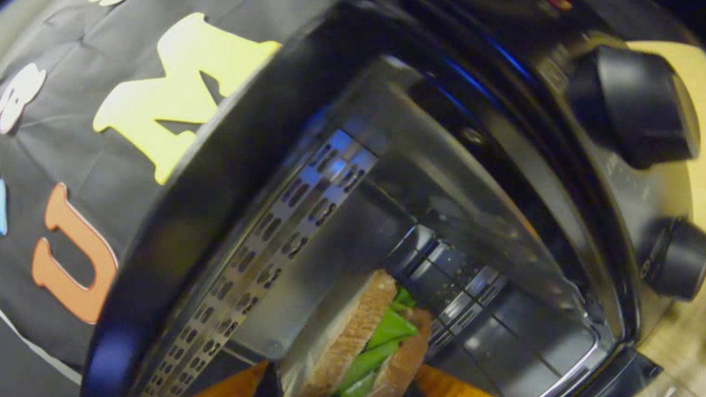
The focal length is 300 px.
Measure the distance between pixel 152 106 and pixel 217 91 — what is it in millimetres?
133

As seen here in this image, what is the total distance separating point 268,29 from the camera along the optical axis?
17.85 inches

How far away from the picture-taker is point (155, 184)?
17.30 inches

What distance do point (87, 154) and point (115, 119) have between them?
0.328ft

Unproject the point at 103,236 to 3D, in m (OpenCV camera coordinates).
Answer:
(-0.481, 0.059, 0.420)

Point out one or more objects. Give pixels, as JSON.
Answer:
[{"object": "electric oven", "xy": [475, 185]}, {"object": "wire rack", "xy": [475, 305]}]

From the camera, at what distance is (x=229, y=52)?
45.0 centimetres

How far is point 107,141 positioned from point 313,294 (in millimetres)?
514

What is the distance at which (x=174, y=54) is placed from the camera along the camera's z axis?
1.434 feet

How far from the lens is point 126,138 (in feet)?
1.40

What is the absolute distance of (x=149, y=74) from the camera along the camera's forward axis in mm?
433

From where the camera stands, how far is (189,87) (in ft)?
1.46

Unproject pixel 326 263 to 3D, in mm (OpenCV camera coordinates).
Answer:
(-36, 100, 393)

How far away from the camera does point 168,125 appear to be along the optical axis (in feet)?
1.46

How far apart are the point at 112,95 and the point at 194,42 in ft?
0.68
